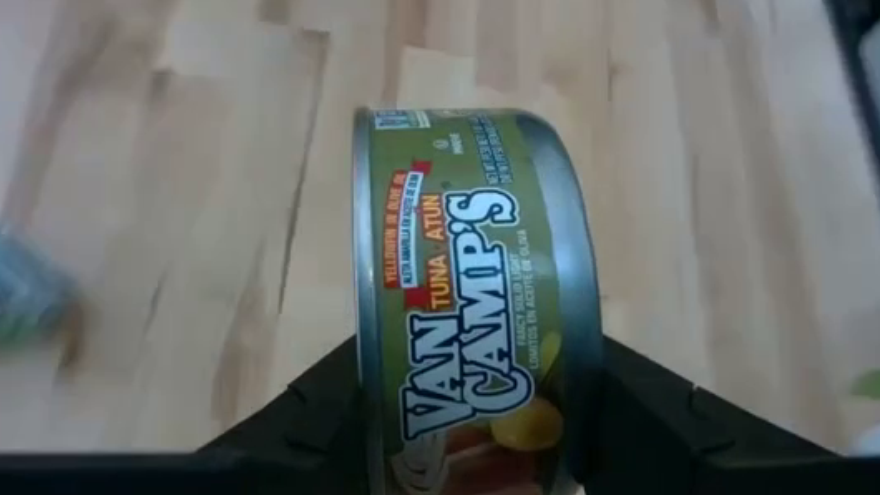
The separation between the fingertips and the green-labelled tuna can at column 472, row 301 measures 1.3 in.
